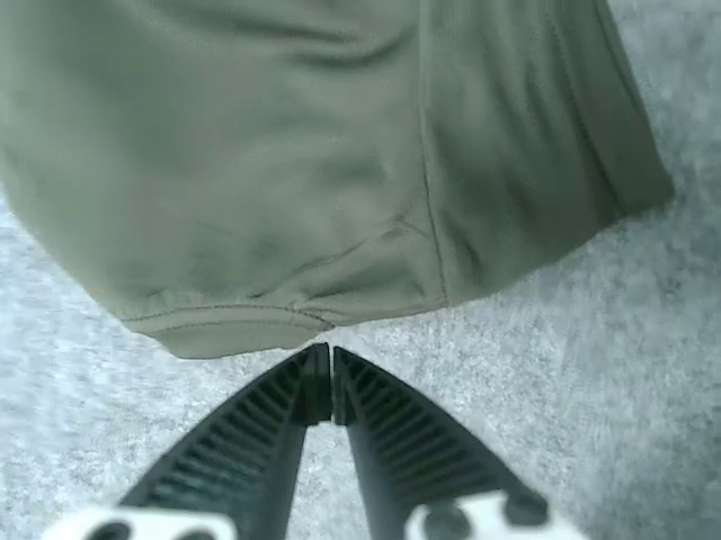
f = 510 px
Question: How far is pixel [159, 48] from where the picture was taken (inches)? A rough figure will do. Return JSON.
Answer: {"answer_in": 8}

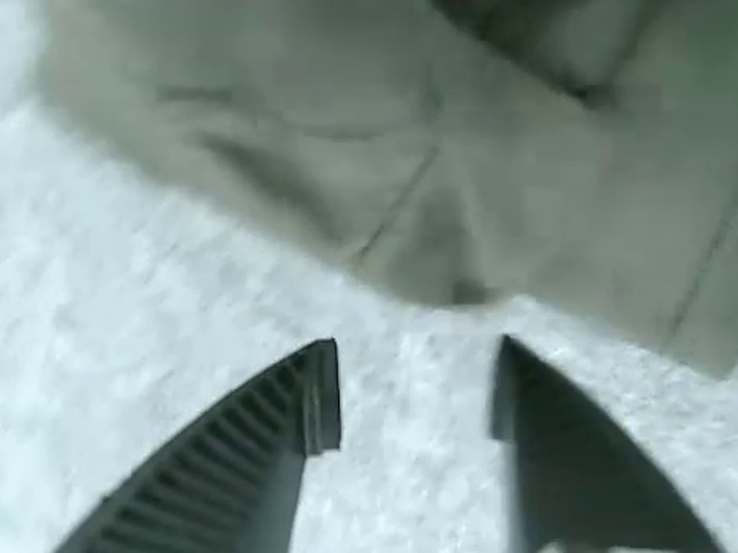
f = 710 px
Question: How far is pixel [160, 267] from where the picture was taken (inches)? A rough figure will do. Return JSON.
Answer: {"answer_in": 10}

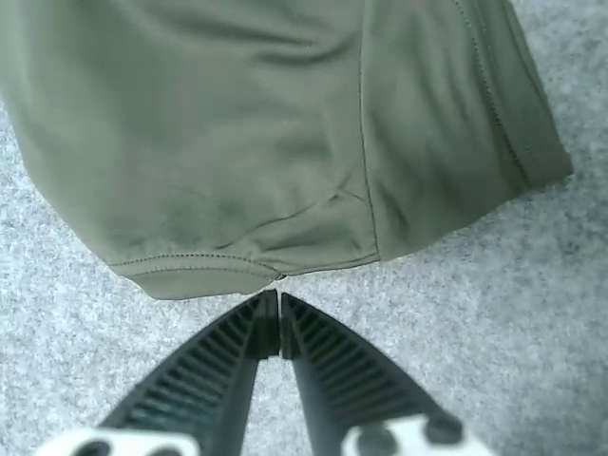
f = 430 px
Question: How far is pixel [427, 95] from where the picture was taken (inches)? A rough figure will do. Return JSON.
Answer: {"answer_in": 8}

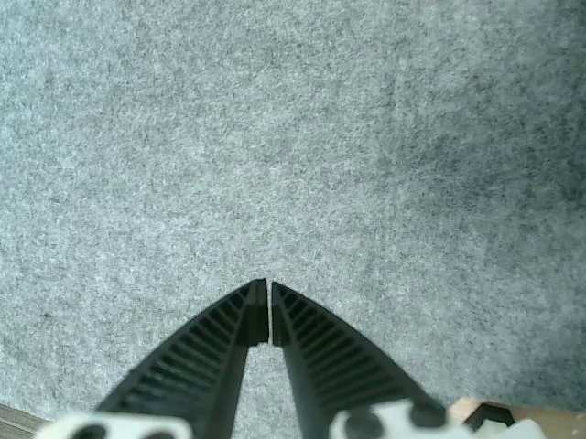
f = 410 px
Question: How far is pixel [305, 73] from where the picture was taken (inches)? A rough figure will do. Return JSON.
Answer: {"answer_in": 9}

